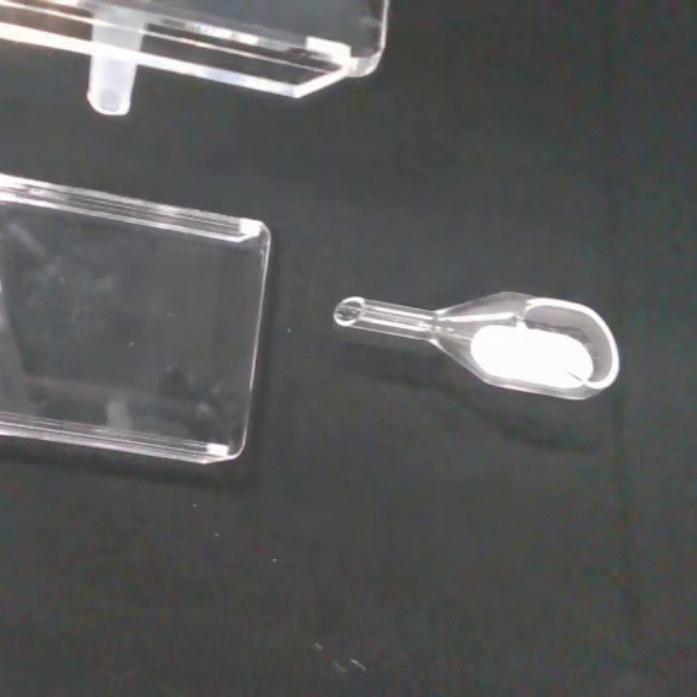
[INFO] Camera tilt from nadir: 28 deg
